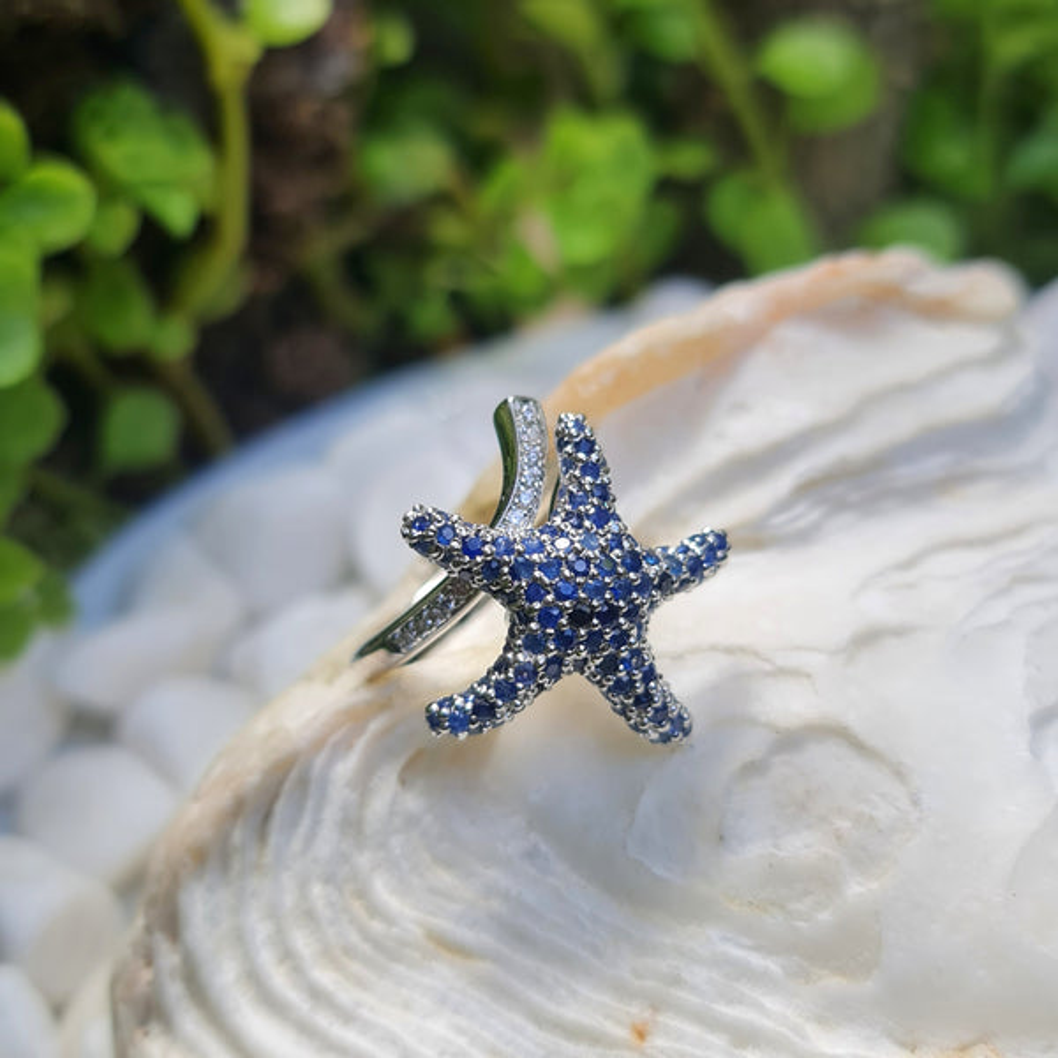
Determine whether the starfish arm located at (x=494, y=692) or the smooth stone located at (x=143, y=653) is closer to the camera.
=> the starfish arm
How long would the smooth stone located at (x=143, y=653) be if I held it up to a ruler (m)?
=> 0.018 metres
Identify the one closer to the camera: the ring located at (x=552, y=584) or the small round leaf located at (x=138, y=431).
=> the ring
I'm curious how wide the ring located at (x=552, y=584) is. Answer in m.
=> 0.025 metres
